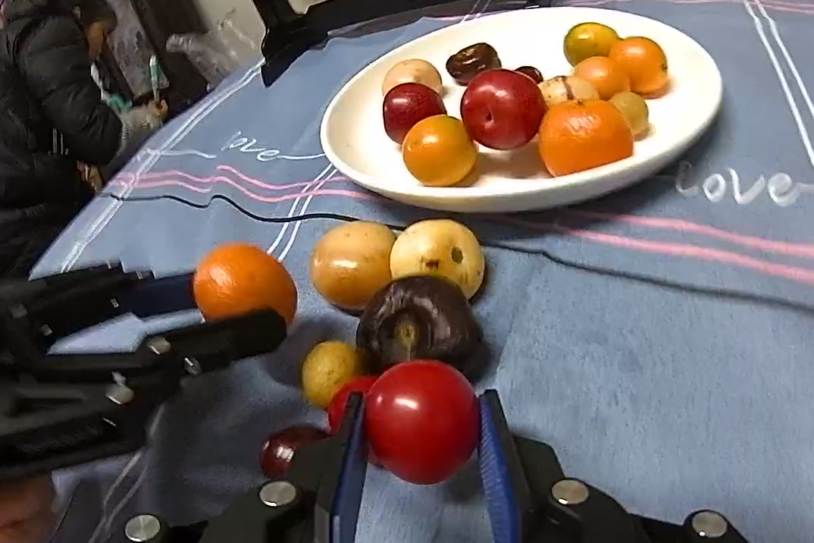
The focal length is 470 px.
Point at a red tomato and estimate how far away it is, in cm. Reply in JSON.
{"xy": [423, 431], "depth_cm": 10.3}
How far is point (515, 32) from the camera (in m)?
0.339
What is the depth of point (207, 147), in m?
0.436
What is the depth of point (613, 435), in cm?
13.9
